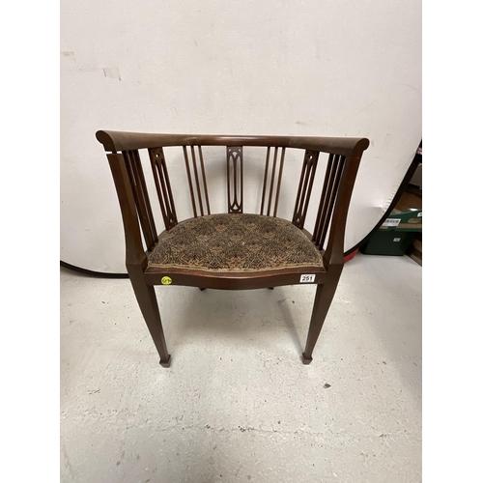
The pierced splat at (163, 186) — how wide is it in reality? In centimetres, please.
approximately 4.8 cm
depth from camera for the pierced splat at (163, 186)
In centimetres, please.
approximately 77.6 cm
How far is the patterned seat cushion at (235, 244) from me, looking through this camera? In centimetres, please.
approximately 68.9 cm
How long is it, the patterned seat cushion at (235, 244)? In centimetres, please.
approximately 44.5 cm
